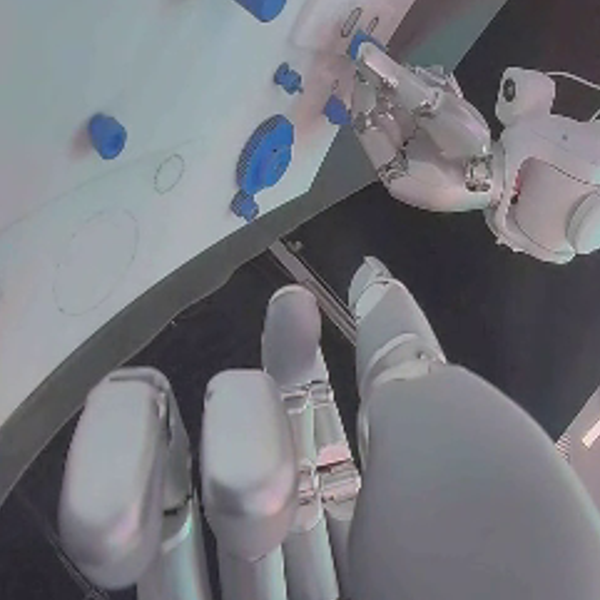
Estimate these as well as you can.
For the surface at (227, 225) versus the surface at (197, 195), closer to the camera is the surface at (197, 195).
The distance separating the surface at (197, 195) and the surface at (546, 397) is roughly 144.0 centimeters.
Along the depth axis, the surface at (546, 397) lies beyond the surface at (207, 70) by 92.9 centimeters.
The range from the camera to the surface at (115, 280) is 24.0 centimeters.
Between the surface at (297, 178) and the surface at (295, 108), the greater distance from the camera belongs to the surface at (297, 178).
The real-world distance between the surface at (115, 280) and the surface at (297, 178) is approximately 25.8 centimeters.
